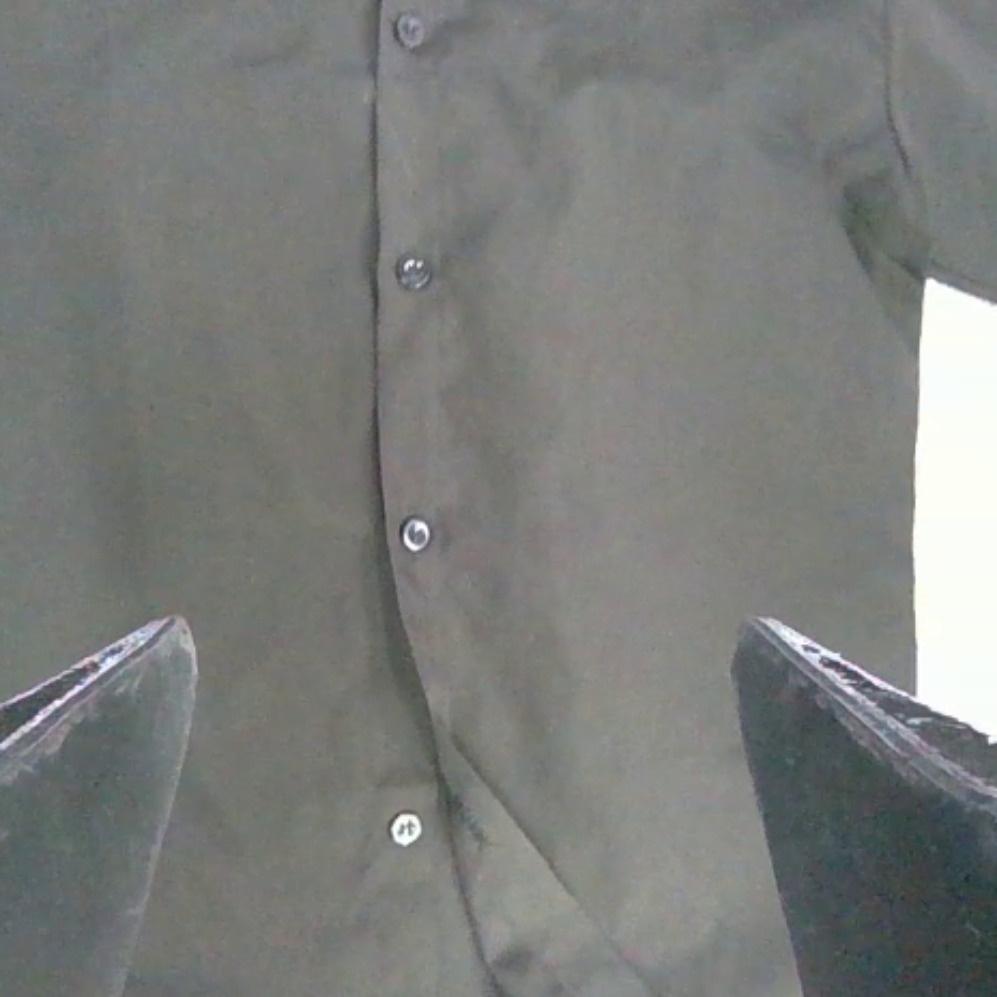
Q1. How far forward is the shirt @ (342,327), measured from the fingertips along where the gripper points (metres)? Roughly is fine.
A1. Roughly 0.20 m

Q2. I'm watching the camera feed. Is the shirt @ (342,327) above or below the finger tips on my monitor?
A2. Above

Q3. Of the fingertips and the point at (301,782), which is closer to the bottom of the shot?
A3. The point at (301,782)

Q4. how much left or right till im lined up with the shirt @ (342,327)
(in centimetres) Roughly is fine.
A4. 5 cm left

